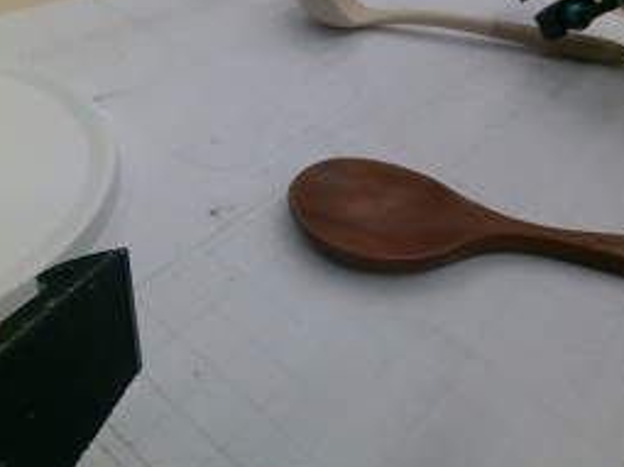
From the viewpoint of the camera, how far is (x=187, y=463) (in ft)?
0.599

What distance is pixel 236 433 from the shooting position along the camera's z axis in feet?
0.628

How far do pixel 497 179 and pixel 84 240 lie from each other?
0.227 m

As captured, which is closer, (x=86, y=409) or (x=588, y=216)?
(x=86, y=409)

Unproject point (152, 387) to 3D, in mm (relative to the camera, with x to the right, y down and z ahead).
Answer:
(-59, 58, 200)

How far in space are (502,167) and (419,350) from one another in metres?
0.151

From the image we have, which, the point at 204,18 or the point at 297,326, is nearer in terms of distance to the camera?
the point at 297,326

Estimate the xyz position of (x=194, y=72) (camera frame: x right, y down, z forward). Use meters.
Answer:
(-0.077, -0.106, 0.356)

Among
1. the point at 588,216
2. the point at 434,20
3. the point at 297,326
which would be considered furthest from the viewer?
the point at 434,20

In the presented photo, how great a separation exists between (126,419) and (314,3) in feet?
1.041

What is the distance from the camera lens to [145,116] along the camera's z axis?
31.6 cm

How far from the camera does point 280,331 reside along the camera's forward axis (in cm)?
22.3

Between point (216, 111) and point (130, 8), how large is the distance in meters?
0.147

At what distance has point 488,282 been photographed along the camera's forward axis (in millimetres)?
255

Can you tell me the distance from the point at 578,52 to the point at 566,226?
0.222 meters

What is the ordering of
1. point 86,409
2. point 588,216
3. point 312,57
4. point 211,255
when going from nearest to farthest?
point 86,409 → point 211,255 → point 588,216 → point 312,57

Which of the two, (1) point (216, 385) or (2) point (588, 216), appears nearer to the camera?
(1) point (216, 385)

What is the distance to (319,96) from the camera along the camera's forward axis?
35.2 centimetres

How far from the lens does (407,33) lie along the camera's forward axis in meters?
0.436

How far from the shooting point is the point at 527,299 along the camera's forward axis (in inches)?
9.84

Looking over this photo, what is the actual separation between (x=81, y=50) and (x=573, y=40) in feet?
1.243

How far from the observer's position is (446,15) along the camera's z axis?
16.89 inches

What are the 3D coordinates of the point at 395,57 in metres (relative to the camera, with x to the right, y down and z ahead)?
(0.064, -0.134, 0.405)
